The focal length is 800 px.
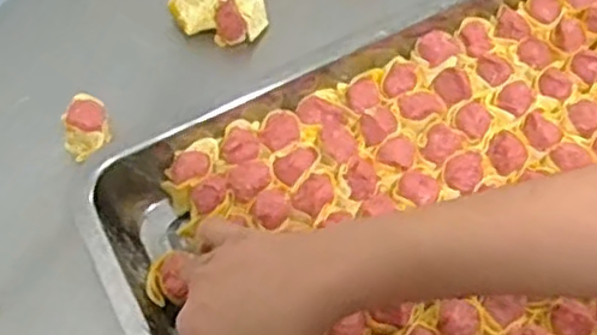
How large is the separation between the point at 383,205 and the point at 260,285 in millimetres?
161

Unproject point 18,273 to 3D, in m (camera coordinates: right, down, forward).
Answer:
(-0.181, 0.069, 0.514)

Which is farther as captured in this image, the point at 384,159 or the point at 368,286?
the point at 384,159

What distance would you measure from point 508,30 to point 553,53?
34 millimetres

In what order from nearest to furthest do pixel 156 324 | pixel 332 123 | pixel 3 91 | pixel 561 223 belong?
pixel 561 223 → pixel 156 324 → pixel 332 123 → pixel 3 91

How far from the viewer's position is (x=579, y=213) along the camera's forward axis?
329mm

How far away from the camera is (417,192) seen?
50.0 centimetres

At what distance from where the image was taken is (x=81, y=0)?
0.60 m

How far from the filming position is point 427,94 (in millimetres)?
534

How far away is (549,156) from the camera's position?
50.8 centimetres

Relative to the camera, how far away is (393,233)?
348 mm

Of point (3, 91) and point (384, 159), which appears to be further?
point (3, 91)

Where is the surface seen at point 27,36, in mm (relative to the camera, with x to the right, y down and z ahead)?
(-199, -95, 588)

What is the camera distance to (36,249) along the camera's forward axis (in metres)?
0.52

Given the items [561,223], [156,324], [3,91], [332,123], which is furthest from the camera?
[3,91]

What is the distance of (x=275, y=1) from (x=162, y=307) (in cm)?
26.5

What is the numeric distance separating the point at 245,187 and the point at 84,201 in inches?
3.87

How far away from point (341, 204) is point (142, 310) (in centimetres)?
13.9

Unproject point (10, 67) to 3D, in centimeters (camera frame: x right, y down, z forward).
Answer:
(-21.0, -7.2, 58.4)

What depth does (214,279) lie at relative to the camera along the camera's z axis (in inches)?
15.46

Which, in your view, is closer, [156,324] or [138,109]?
[156,324]

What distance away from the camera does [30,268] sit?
51.5cm
